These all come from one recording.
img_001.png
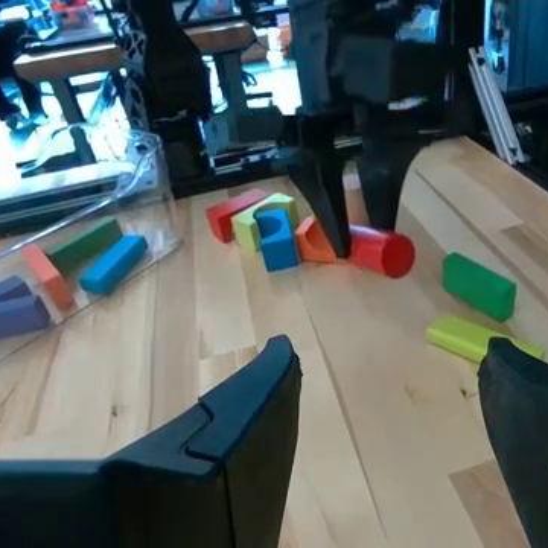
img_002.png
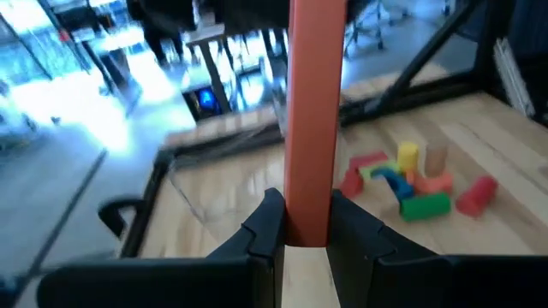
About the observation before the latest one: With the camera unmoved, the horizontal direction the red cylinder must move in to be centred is left.
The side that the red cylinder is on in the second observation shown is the right.
